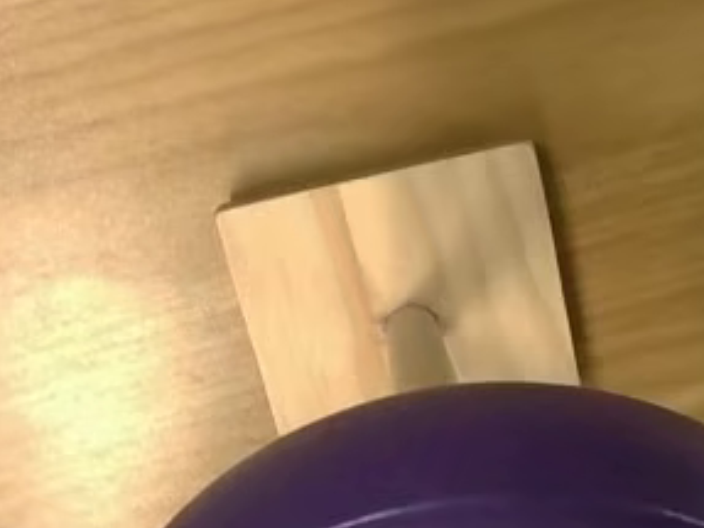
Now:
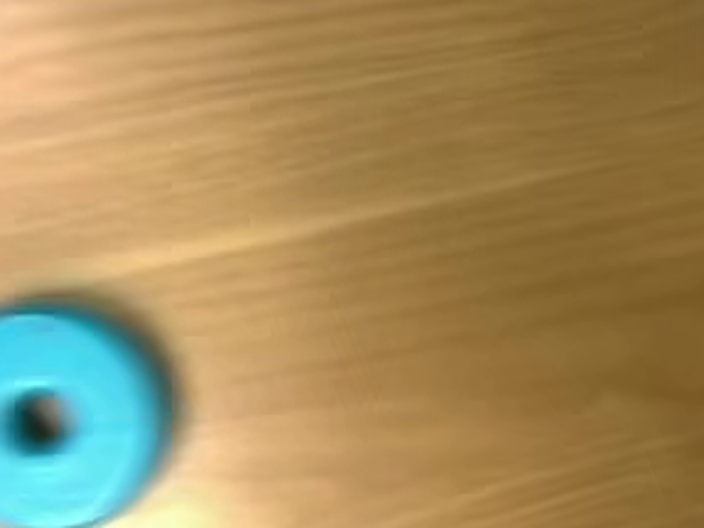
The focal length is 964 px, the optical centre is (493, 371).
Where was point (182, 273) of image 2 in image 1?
out of view
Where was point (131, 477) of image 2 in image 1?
out of view
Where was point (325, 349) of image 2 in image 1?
out of view
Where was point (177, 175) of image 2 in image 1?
out of view
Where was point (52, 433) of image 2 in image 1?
out of view
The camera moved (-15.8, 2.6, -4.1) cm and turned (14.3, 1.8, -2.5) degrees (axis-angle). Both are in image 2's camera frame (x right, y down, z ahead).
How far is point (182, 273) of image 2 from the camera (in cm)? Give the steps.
In image 1: out of view, so can't triangulate
Estimated depth ≈ 27.1 cm
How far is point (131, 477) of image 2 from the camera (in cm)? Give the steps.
In image 1: out of view, so can't triangulate
Estimated depth ≈ 25.4 cm
